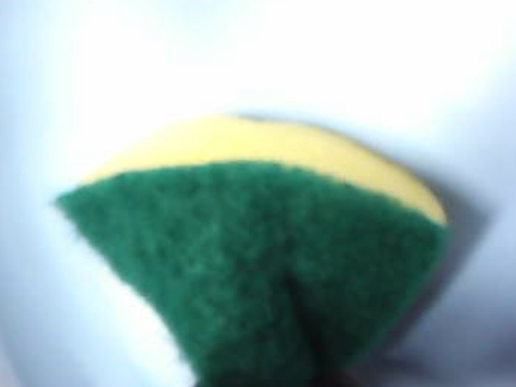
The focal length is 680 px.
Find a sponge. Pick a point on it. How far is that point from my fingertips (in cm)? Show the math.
Where the fingertips would meet: pixel (272, 351), depth ~ 13.4 cm
Sponge: pixel (279, 244), depth ~ 10.9 cm
Ahead = object depth - fingertip depth = 10.9 - 13.4 = -2.5 cm
Right of the fingertips ~ 0.1 cm
Down from the fingertips ~ -2.2 cm
Distance = sqrt(ahead**2 + right**2 + down**2) = sqrt((-2.5)**2 + 0.1**2 + (-2.2)**2) = 3.3 cm
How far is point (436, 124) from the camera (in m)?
0.12
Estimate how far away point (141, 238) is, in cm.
11.1
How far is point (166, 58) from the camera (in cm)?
13.4
